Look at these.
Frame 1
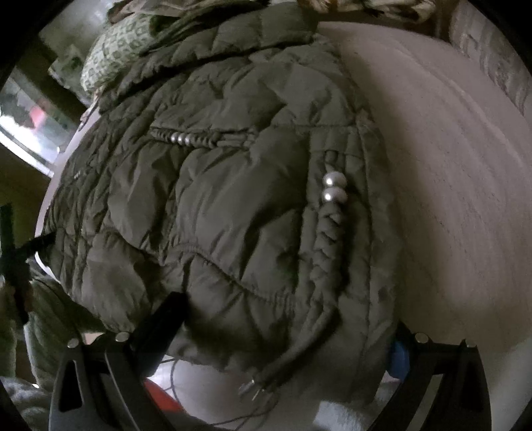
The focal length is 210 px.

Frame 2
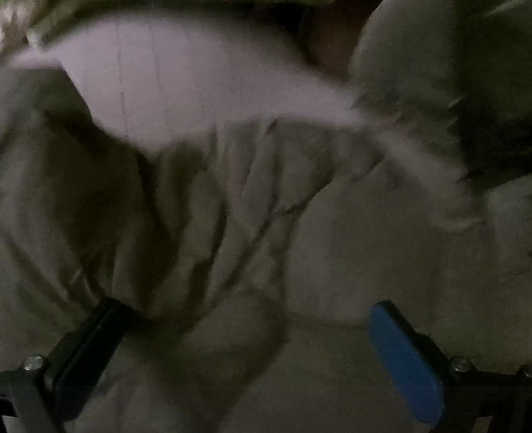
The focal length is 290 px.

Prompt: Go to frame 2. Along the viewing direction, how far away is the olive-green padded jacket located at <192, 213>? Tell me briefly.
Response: Looks like 14.3 cm.

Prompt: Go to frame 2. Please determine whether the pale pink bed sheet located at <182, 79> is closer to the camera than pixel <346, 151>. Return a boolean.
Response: false

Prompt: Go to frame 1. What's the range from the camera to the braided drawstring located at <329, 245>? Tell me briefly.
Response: About 8.3 cm.

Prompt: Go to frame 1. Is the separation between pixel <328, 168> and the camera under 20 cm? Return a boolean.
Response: true

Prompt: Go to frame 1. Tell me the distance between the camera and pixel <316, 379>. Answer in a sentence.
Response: Pixel <316, 379> sits about 7.4 cm away.

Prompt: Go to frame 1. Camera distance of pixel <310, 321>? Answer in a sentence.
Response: It's roughly 8.0 cm from the lens.

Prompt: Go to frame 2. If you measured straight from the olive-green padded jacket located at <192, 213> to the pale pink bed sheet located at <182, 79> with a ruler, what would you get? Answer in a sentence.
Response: It's about 14.2 cm.

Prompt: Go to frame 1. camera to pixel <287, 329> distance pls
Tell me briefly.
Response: 8.3 cm from the camera.

